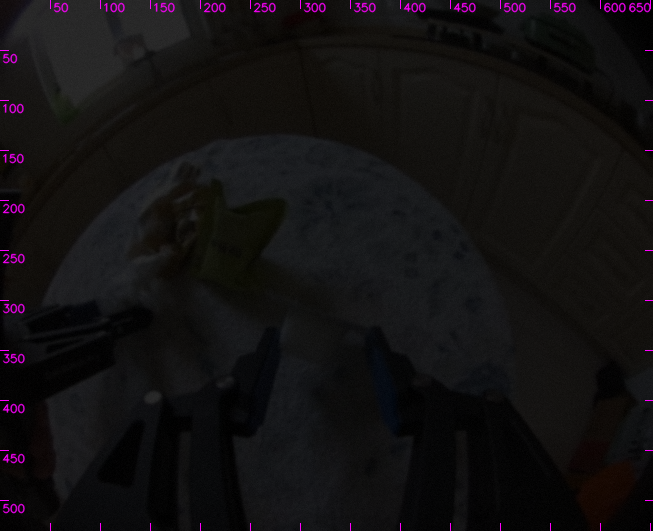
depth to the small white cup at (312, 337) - 0.105 m
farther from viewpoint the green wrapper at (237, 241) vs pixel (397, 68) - pixel (397, 68)
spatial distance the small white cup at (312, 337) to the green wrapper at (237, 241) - 0.073 m
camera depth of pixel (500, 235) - 0.748 m
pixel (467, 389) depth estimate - 0.105 m
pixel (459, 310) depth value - 0.131 m
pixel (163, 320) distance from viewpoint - 0.157 m
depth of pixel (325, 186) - 0.210 m
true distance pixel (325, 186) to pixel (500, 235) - 0.848 m
